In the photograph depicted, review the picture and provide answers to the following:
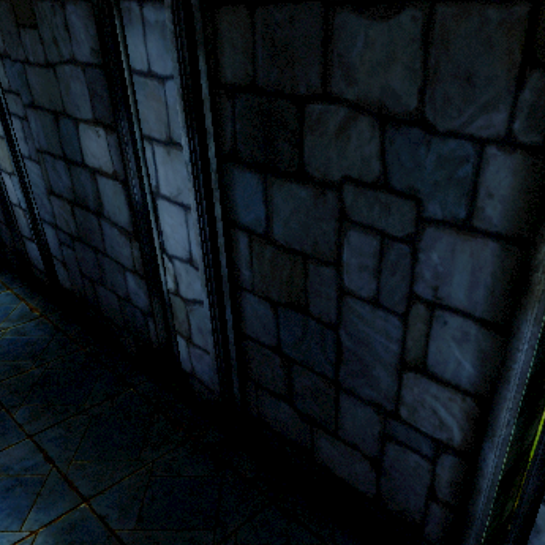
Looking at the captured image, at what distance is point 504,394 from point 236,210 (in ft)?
7.26

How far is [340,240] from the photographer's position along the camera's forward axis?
305 cm

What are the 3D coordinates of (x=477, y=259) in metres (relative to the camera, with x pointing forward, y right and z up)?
(2.38, 1.01, 0.06)

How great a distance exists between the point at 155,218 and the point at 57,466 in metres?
2.37

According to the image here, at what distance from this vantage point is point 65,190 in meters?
5.98

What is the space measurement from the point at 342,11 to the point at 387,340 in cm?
173

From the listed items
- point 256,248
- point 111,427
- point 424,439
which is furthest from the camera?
point 111,427

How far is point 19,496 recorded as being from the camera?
14.2 feet

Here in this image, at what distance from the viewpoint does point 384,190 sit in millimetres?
2713

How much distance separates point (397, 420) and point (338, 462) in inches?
34.2

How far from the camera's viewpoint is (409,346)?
286cm

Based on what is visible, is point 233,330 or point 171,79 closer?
point 171,79

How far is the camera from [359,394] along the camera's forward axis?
10.9 feet

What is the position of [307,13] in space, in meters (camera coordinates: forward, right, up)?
(2.77, 0.20, 1.29)

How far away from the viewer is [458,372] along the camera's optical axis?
2.65 m

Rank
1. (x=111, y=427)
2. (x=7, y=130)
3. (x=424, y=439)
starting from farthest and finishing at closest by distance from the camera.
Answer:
(x=7, y=130), (x=111, y=427), (x=424, y=439)

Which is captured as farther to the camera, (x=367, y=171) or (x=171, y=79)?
(x=171, y=79)

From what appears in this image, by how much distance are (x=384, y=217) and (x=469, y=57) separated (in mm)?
865

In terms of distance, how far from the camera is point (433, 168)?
244 cm

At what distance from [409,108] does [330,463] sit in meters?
2.70

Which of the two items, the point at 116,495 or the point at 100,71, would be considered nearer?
the point at 116,495

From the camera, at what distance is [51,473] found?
4558mm

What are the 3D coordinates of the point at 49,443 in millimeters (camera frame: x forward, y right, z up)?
(4914, -2060, -1633)
